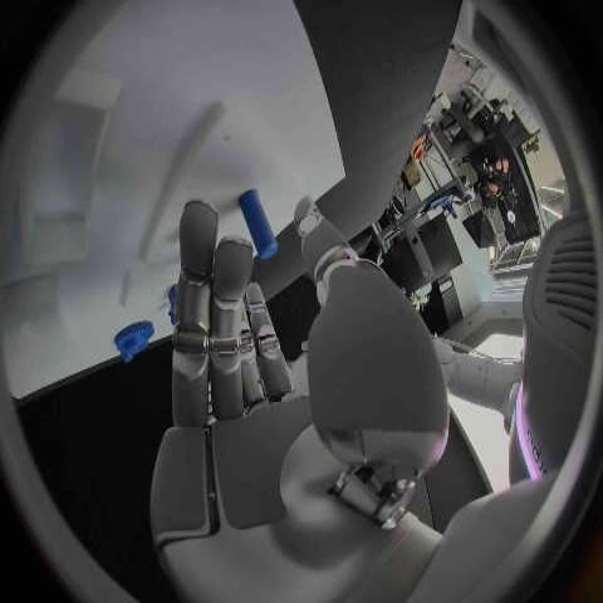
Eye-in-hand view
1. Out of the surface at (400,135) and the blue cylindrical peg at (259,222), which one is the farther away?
The surface at (400,135)
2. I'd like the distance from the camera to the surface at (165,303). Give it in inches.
Around 7.0 inches
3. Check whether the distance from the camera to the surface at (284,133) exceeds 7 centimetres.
Yes
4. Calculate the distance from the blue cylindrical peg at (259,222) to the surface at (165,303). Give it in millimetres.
Around 166 millimetres
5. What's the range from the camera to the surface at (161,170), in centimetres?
Around 6.1 centimetres
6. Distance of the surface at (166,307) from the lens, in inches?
Around 7.5 inches
